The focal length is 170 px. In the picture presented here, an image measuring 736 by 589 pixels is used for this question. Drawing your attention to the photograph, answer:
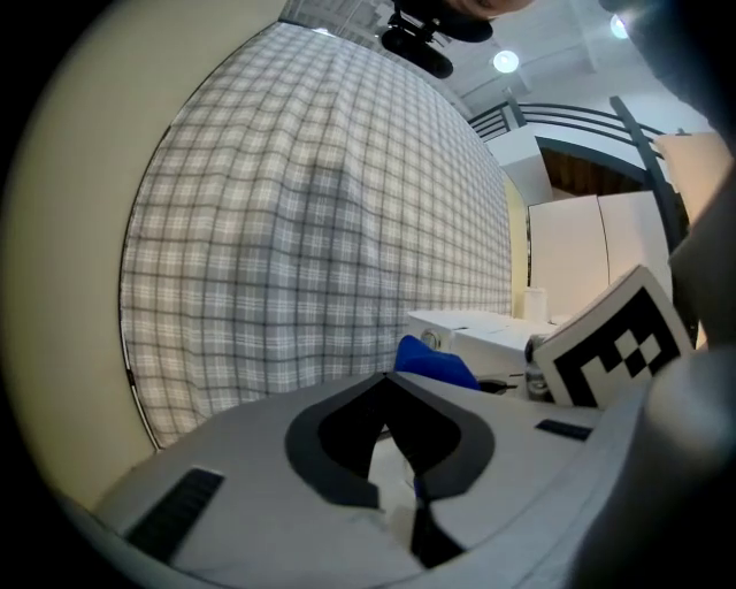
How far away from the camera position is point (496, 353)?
0.197 metres

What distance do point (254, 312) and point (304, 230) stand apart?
213 millimetres

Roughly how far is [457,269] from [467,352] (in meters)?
0.524

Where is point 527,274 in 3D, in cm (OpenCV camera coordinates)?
(159.9, -16.3, 153.7)

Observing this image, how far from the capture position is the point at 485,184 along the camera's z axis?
2.995 ft

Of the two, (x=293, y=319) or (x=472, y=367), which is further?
(x=293, y=319)

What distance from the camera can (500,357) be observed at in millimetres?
192

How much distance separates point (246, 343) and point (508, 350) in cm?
46.0

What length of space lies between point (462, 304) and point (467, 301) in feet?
0.143

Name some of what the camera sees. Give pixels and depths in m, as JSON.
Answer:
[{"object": "blue cloth", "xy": [434, 361], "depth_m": 0.146}]

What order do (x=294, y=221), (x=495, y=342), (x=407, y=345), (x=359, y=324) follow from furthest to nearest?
1. (x=359, y=324)
2. (x=294, y=221)
3. (x=495, y=342)
4. (x=407, y=345)

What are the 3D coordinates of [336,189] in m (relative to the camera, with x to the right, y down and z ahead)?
(-0.107, -0.254, 0.397)

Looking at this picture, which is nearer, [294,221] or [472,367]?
[472,367]

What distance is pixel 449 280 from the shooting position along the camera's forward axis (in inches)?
25.66

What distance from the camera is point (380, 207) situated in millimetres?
478

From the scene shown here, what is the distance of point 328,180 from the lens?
0.389 meters

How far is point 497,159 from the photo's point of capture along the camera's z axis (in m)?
1.130

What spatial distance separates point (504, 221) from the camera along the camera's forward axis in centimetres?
108.4
